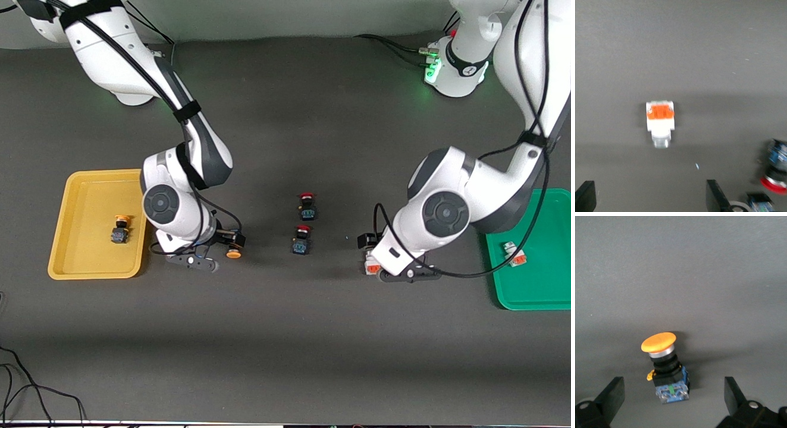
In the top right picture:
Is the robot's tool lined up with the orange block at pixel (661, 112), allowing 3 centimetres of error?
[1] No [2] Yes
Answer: [1] No
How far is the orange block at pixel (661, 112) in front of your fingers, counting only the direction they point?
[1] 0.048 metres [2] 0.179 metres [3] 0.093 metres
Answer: [3] 0.093 metres
